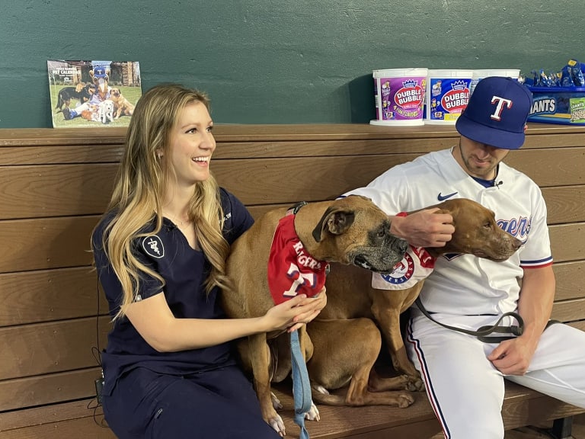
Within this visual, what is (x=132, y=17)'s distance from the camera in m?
2.80

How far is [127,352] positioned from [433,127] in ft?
6.02

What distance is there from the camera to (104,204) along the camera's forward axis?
2.35 m

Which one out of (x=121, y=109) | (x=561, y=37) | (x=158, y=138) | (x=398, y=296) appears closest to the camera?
(x=158, y=138)

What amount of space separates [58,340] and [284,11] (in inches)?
74.4

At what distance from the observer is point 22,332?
90.7 inches

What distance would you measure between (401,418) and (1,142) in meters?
1.79

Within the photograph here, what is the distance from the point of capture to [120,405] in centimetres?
194

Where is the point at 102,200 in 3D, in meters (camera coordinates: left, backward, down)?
(0.74, -2.34, -0.07)

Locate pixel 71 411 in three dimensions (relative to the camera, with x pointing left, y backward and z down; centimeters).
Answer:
(87, -237, 75)

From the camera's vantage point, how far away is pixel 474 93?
2.30 metres

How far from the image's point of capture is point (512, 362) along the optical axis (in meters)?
2.26

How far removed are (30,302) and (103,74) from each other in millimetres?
1097

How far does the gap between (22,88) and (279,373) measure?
5.57ft

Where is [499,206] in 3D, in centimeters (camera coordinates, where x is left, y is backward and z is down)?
(-83, -238, -5)

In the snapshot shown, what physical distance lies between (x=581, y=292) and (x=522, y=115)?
55.1 inches

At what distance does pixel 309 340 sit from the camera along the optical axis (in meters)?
2.28

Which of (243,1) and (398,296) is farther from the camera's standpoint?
(243,1)

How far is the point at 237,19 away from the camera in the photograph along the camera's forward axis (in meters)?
2.98

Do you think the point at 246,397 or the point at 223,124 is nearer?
the point at 246,397

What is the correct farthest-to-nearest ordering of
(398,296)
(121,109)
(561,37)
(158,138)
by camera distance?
(561,37)
(121,109)
(398,296)
(158,138)

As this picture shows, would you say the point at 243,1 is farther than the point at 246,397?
Yes

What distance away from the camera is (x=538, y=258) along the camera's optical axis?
2486 millimetres
